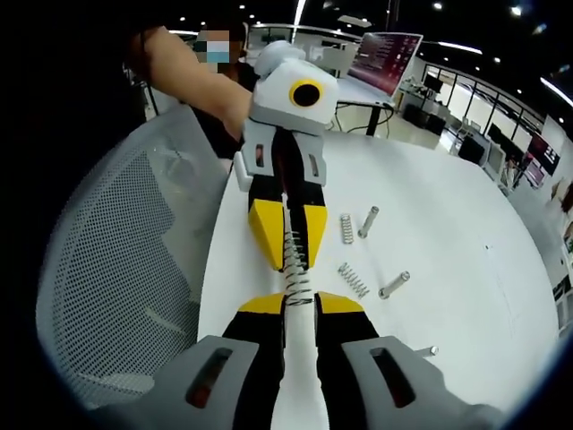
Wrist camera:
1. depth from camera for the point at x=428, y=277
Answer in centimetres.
approximately 23.2 cm
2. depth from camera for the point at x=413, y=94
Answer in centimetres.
approximately 356.4 cm
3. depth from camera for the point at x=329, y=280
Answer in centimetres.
approximately 22.9 cm
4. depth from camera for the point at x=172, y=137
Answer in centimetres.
approximately 23.2 cm
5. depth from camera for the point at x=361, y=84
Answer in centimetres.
approximately 52.2 cm
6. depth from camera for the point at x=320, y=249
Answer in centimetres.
approximately 26.2 cm
